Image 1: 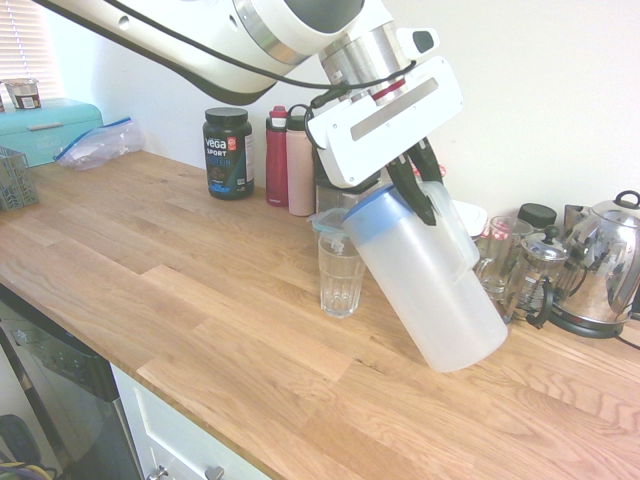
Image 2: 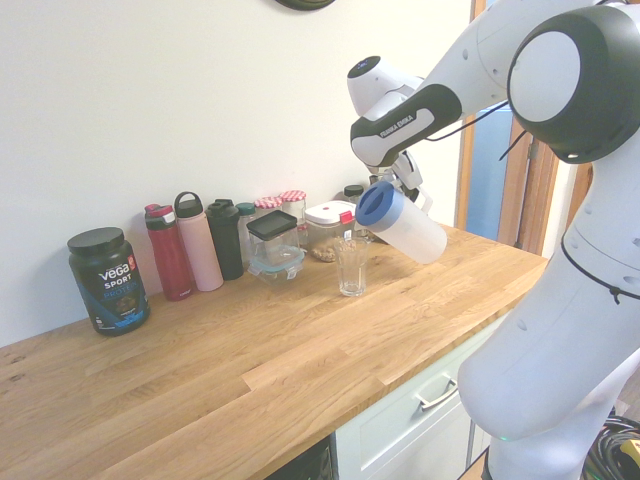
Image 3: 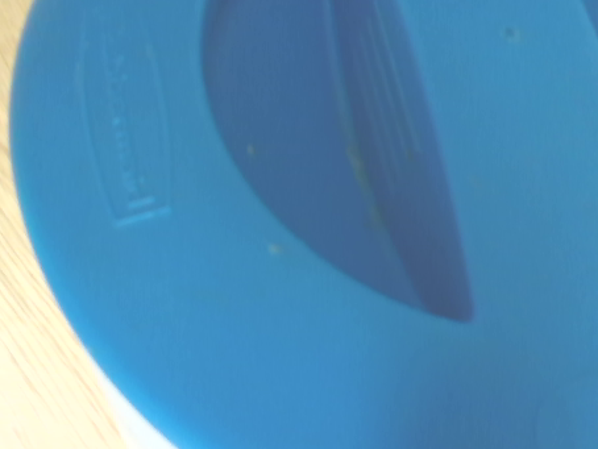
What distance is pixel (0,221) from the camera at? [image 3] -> approx. 32.4 centimeters
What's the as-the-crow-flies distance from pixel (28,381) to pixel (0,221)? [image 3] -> approx. 7.3 centimeters
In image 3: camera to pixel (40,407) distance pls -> approx. 35.1 centimeters
